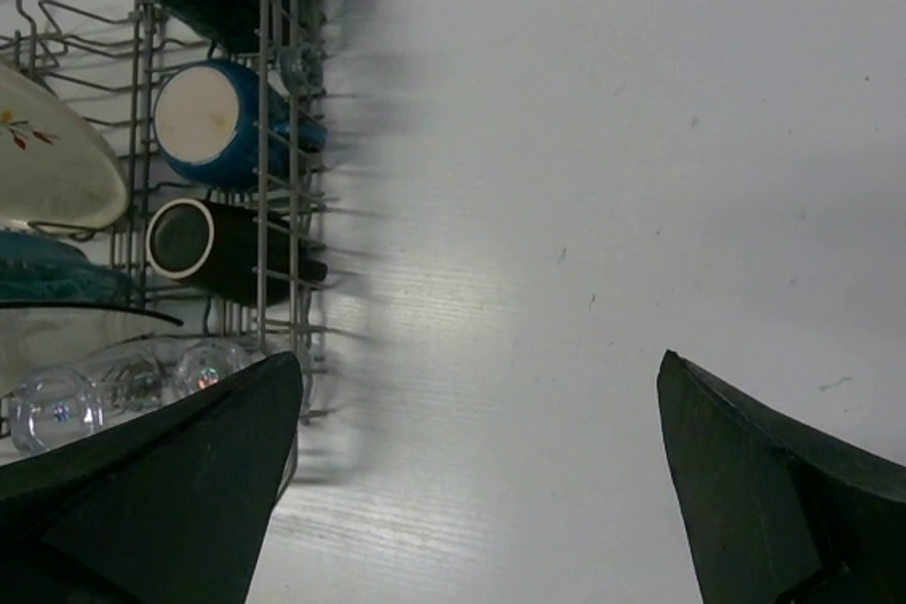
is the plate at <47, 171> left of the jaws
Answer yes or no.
Yes.
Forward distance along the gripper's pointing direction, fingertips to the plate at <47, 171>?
252 millimeters.
